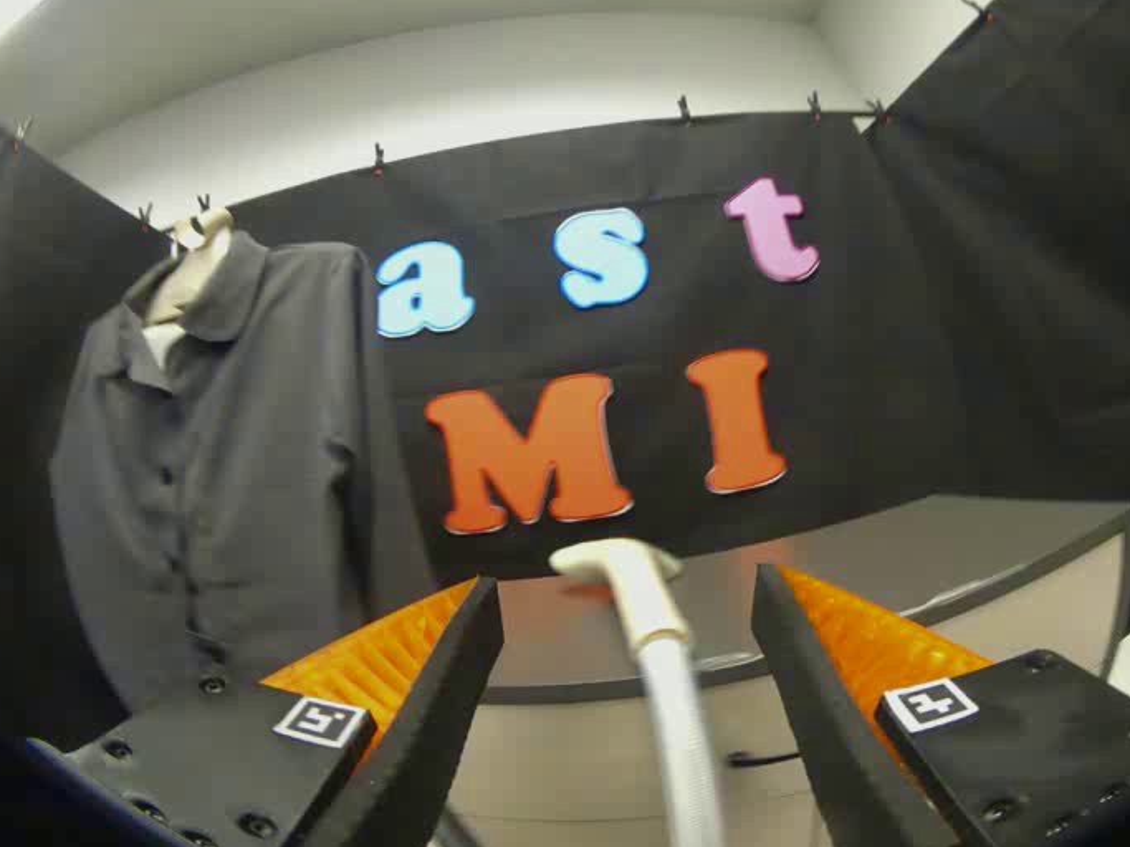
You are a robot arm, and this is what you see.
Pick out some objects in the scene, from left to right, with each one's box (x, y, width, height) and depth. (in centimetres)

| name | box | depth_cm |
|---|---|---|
| dark gray shirt | [50, 232, 387, 479] | 35.8 |
| clothes hanger | [144, 195, 89, 131] | 47.5 |
| blue letter | [376, 242, 99, 95] | 116.0 |
| orange letter | [425, 374, 209, 160] | 106.8 |
| blue letter | [553, 208, 96, 101] | 117.9 |
| orange letter | [687, 349, 99, 146] | 106.9 |
| pink letter | [725, 177, 94, 106] | 123.7 |

